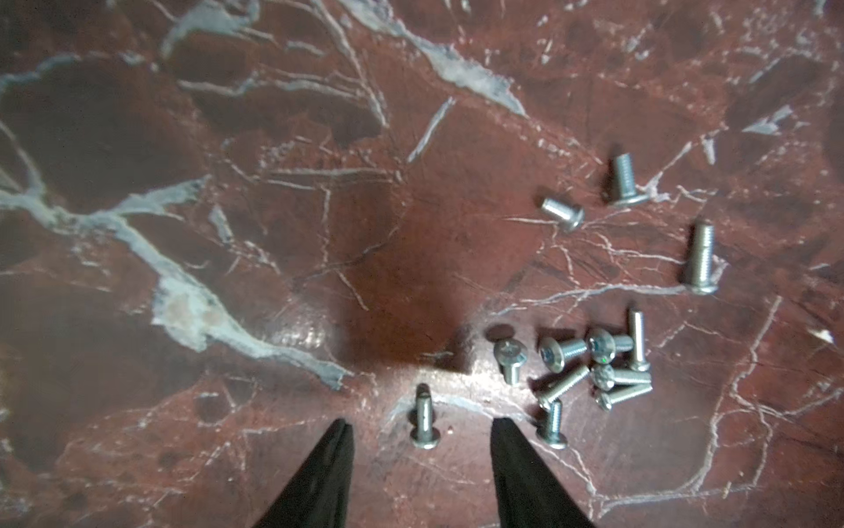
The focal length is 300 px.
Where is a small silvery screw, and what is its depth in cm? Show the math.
Pixel: (628, 196)
Opposite edges: (612, 161), (631, 205)
Apparent span = sqrt((631 - 612)**2 + (205 - 161)**2) = 48 px
Actual span ~ 1.5 cm
Depth = focal length * actual span / apparent span = 300 * 1.5 / 48 = 9.4 cm
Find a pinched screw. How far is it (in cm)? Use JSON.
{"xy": [605, 343], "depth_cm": 10.8}
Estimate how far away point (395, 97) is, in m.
0.088
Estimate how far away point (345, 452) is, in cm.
8.7
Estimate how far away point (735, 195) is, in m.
0.106
